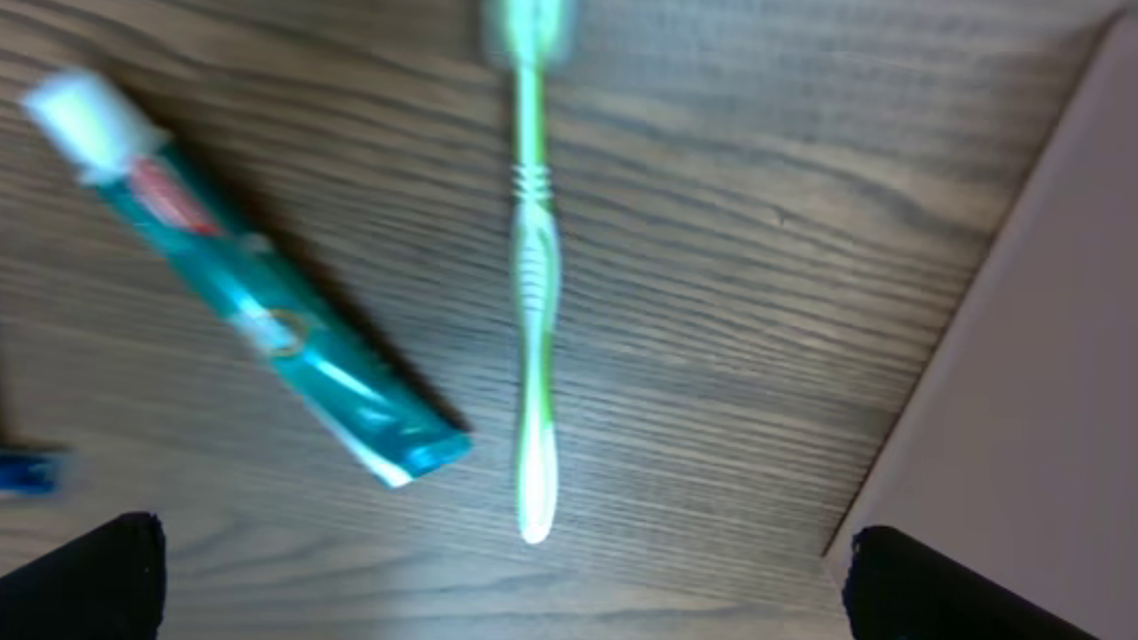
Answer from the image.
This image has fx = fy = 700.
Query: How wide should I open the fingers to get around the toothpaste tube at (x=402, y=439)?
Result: Approx. 2.1 centimeters.
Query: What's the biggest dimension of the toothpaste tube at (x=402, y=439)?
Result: Approx. 14.5 centimeters.
